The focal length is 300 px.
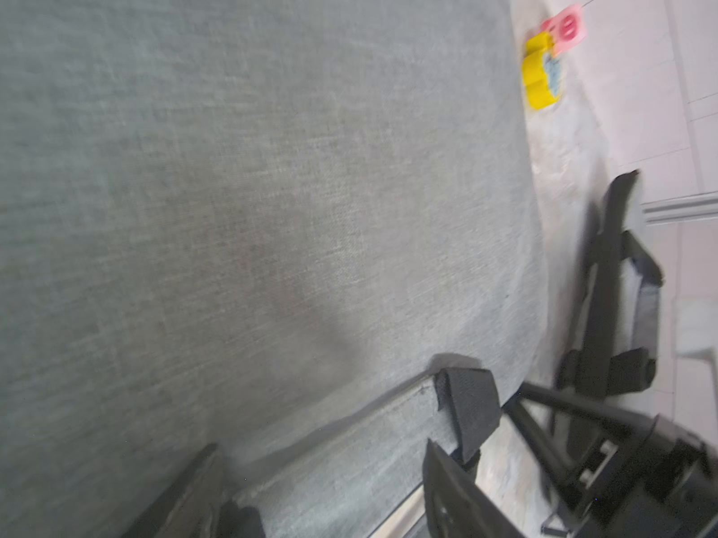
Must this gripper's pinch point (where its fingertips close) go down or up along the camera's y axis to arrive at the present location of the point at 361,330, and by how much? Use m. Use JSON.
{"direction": "up", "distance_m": 0.029}

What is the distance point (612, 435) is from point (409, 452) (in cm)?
14.7

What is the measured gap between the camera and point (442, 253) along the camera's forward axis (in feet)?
0.505

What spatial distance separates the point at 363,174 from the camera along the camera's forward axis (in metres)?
0.118

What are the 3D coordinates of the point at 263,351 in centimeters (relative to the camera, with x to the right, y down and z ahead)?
(-3.2, 2.6, 9.7)

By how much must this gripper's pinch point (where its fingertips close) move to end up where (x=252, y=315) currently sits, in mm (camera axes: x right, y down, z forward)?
(-25, -38, 0)

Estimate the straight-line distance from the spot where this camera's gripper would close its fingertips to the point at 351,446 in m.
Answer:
0.030

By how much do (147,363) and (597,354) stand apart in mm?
373

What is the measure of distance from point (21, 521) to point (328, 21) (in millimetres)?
159

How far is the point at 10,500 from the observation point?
0.058m

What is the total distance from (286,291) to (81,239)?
0.056 m

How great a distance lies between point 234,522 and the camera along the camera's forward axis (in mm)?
89

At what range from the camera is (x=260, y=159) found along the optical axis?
93mm

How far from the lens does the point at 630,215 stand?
374 mm

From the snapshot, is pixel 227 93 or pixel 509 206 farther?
pixel 509 206

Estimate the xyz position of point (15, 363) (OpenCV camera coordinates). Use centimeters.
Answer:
(-7.7, 2.0, 5.9)

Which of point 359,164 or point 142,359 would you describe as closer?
point 142,359

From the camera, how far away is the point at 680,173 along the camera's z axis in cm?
56.4

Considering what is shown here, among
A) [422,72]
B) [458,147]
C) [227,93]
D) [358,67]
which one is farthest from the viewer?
[458,147]

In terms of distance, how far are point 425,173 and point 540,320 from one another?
18.0 centimetres

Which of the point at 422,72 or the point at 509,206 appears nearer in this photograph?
the point at 422,72

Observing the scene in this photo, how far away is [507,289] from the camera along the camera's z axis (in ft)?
0.672

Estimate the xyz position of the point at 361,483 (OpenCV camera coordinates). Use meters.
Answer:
(0.000, 0.083, 0.123)

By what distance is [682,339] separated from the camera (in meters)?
0.581

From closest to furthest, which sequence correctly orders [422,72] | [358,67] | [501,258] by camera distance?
[358,67] → [422,72] → [501,258]

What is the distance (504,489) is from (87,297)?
0.290 m

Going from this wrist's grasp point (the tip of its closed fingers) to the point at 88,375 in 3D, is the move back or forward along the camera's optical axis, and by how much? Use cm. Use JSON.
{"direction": "back", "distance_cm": 2.6}
